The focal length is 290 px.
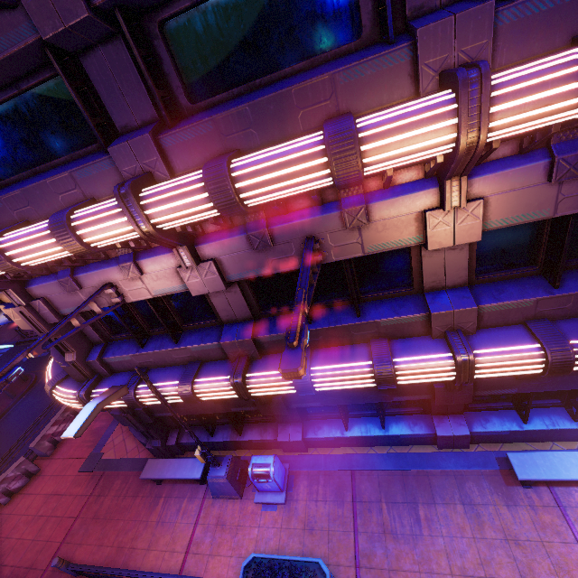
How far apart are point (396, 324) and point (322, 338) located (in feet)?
5.63

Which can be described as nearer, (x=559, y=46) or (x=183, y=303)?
(x=559, y=46)

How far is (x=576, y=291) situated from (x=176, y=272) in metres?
8.08

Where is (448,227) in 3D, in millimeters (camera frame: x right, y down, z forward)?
(2754, -1069, 4992)

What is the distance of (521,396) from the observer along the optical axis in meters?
7.94

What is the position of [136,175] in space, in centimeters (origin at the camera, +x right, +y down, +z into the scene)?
(-268, -200, 510)

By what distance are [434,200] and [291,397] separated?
21.1 feet

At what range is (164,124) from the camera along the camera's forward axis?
5230mm

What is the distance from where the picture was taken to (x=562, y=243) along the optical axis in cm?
524

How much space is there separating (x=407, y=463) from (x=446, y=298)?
5.73 metres

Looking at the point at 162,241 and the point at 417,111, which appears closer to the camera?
the point at 417,111

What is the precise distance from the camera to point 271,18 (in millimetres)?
4391

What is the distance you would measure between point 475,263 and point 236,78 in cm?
576

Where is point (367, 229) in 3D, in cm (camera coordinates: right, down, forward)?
(144, -109, 534)

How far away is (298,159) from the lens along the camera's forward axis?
402 centimetres

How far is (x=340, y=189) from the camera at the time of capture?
4902 millimetres

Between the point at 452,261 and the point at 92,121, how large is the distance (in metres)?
7.23

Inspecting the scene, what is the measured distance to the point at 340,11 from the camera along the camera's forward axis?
4250mm

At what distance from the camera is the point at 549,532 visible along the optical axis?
22.2ft

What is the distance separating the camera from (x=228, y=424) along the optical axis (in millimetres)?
10859

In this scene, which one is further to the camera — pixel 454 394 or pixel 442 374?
pixel 454 394

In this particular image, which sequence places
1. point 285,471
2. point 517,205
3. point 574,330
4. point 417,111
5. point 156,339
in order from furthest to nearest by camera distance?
point 285,471 > point 156,339 > point 574,330 > point 517,205 > point 417,111

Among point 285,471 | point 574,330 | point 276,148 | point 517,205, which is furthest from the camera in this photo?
point 285,471
